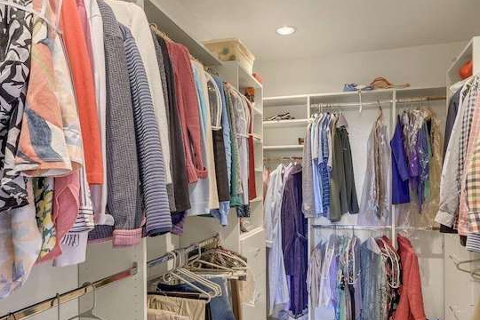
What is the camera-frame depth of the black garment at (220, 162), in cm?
174.8
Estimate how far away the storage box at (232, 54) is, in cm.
240.8
